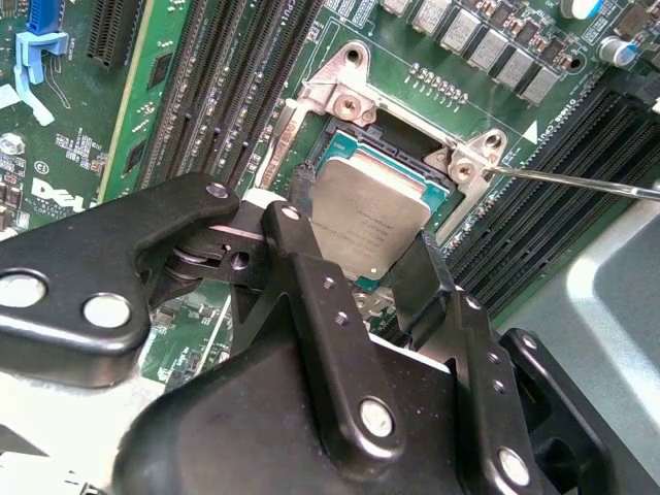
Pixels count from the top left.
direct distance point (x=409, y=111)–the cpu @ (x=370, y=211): 1.5 inches
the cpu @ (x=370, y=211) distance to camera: 5.9 inches
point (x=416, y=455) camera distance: 2.7 inches
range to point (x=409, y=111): 5.3 inches
